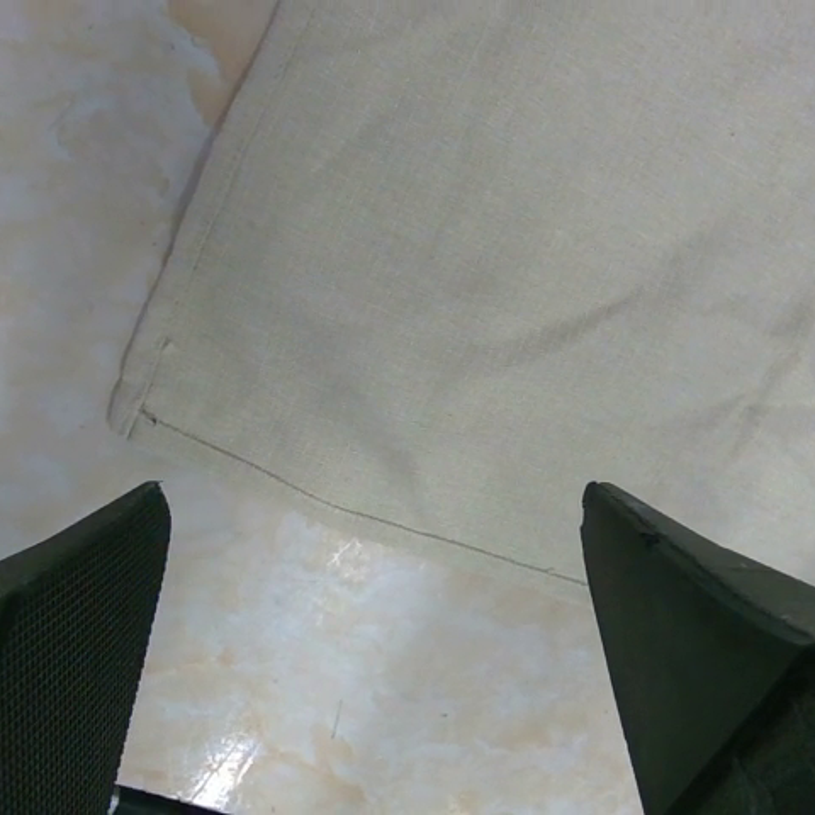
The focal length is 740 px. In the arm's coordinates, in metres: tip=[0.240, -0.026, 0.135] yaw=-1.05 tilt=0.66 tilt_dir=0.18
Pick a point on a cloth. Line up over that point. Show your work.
Cloth: pixel (651, 247)
Where the gripper would land: (288, 377)
Offset right in the image ≈ 0.141 m
Offset up in the image ≈ 0.046 m
Image right, in the arm's axes = (cos(yaw), sin(yaw)) = (cos(-1.05), sin(-1.05)) = (0.498, -0.867)
Image up, in the arm's axes = (-sin(yaw), cos(yaw)) = (0.867, 0.498)
Move = offset right · image right + offset up · image up = 0.141 · (0.498, -0.867) + 0.046 · (0.867, 0.498) = (0.110, -0.099) m
Goal = tip + move = (0.240, -0.026) + (0.110, -0.099) = (0.350, -0.125) m
Distance to move = √(0.110² + (-0.099)²) = 0.148 m
Lined up already (within 0.02 m)? 0.148 ≥ 0.02, so no
